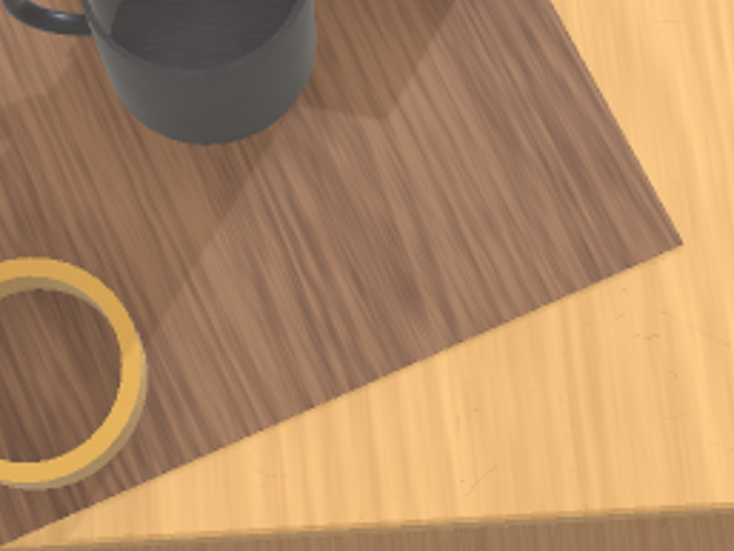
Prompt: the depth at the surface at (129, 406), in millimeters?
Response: About 750 millimetres from the camera.

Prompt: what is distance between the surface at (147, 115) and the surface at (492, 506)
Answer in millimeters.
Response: It comes to 210 millimetres.

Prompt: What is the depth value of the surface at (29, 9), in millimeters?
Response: Its depth is about 768 millimetres.

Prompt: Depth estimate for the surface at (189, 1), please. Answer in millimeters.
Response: Roughly 809 millimetres.

